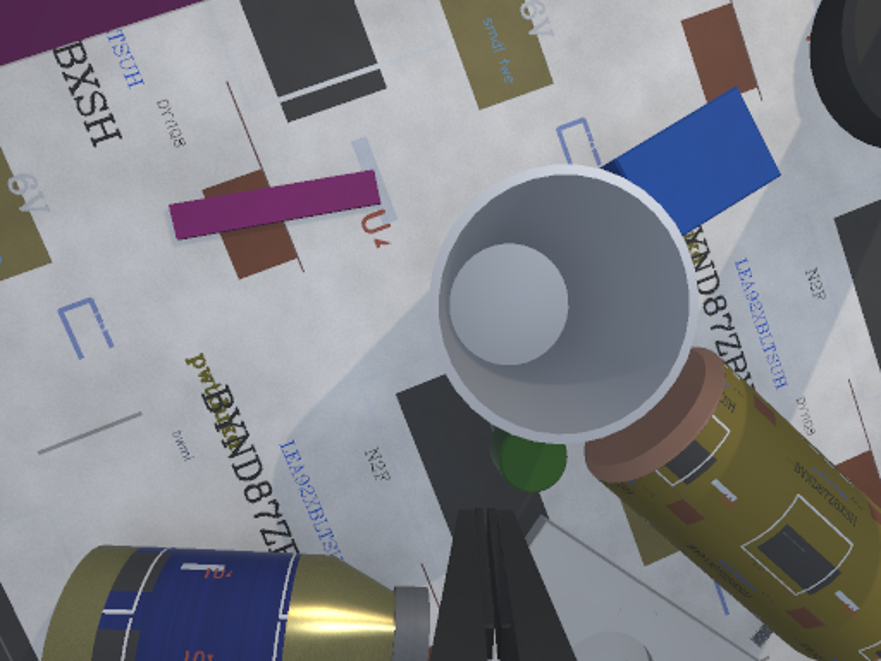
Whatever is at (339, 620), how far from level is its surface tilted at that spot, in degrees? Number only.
44
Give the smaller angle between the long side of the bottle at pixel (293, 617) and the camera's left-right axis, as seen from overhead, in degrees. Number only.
6
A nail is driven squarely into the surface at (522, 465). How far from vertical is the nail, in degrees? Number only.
0
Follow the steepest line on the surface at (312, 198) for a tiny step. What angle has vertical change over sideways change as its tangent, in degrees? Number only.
0
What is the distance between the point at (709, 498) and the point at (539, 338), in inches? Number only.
3.5
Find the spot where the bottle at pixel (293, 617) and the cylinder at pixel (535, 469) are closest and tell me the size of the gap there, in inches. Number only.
2.1
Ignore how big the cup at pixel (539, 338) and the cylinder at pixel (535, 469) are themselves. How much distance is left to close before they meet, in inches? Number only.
0.6
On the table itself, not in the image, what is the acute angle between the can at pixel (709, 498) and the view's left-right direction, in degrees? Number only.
41
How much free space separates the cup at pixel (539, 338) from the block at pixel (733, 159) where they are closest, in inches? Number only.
0.6
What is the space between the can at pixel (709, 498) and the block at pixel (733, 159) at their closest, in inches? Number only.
1.6
